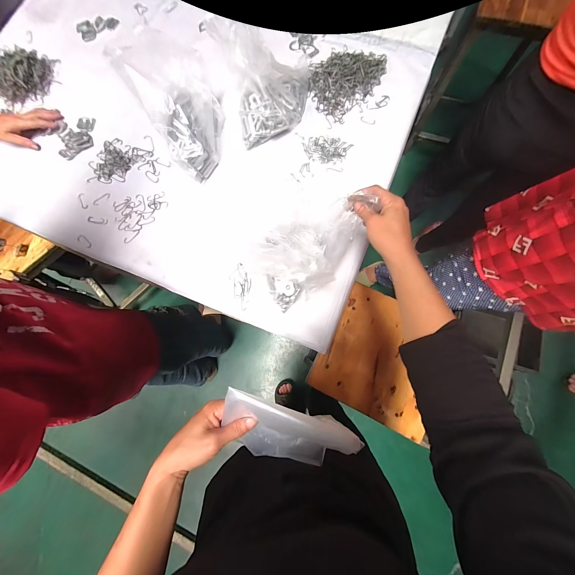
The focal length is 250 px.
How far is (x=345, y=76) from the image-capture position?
1.847 feet

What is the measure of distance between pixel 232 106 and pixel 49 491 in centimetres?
197.0

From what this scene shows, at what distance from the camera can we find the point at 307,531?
0.242 m

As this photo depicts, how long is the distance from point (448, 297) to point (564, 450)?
1103 millimetres

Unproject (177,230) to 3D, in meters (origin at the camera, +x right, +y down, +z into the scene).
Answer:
(-0.247, -0.129, 0.552)

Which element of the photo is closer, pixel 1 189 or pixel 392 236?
pixel 392 236

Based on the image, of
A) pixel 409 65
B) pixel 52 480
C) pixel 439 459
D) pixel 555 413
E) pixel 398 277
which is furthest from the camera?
pixel 52 480

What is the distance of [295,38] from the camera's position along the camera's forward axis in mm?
619

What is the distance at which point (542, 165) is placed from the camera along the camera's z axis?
58.2 cm

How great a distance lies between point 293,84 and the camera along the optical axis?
0.556 meters

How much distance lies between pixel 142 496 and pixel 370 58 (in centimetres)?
89.2

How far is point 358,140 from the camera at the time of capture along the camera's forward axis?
55.8 centimetres

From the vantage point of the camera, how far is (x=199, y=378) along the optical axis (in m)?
1.083

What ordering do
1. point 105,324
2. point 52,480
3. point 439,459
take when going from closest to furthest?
point 439,459, point 105,324, point 52,480

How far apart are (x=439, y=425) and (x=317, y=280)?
282 mm

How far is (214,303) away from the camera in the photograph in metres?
0.523

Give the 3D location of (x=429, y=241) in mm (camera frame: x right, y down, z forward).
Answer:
(666, -217, 1154)

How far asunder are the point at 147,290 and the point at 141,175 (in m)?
0.858

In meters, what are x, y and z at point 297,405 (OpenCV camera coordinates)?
(0.048, 0.561, 1.166)

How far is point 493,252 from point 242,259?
525 millimetres

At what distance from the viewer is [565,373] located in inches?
44.11

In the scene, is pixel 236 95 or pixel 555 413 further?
pixel 555 413

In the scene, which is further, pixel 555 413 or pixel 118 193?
pixel 555 413
